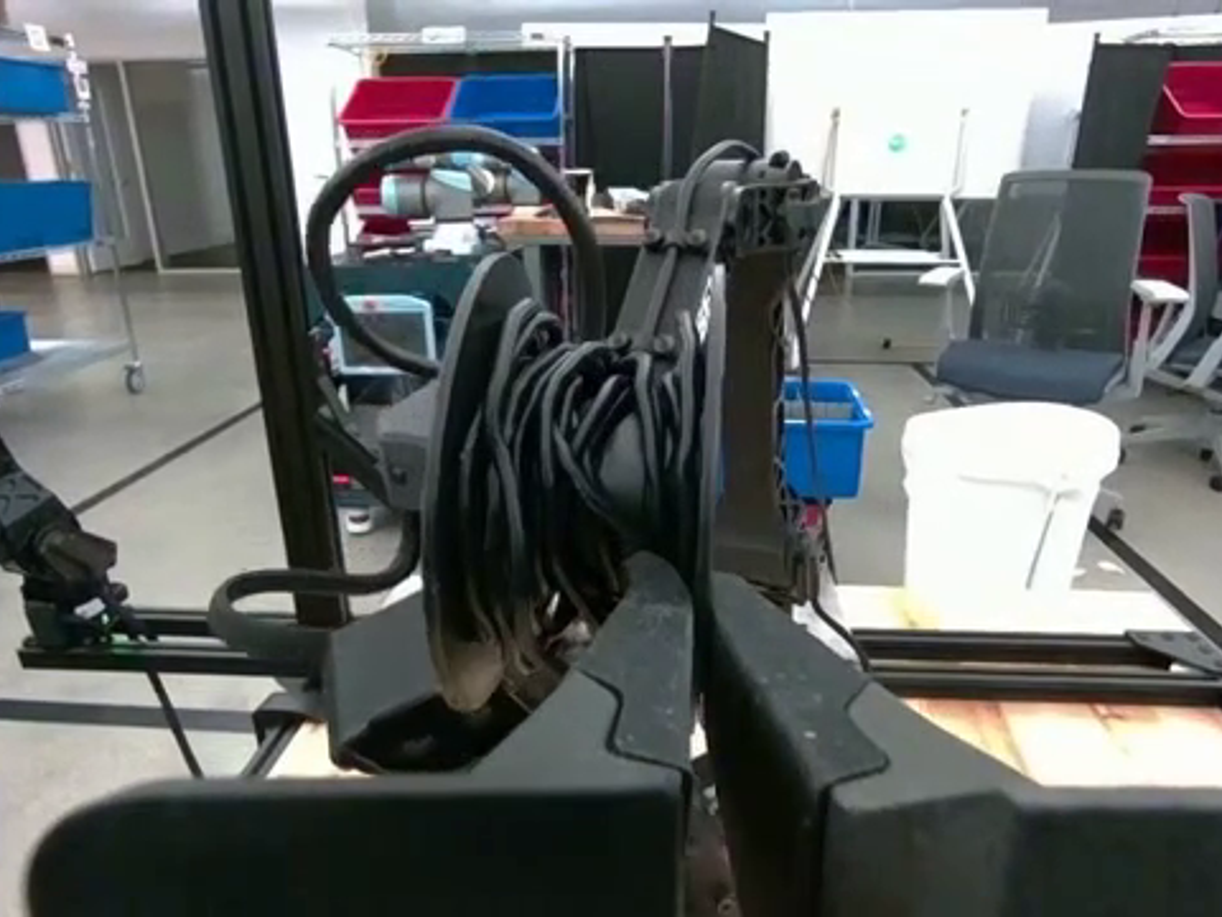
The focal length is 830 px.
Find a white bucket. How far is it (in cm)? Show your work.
Position in the image: (1011, 459)
Opposite edges: (909, 511), (1093, 504)
Apparent span = √((1093 − 909)² + (511 − 504)²) = 184 px
Actual span ≈ 37.0 cm
Depth = focal length × actual span ÷ apparent span = 830 × 37.0 ÷ 184 = 166.9 cm
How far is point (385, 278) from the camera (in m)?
2.330
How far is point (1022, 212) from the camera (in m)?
2.837
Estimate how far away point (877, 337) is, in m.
5.051
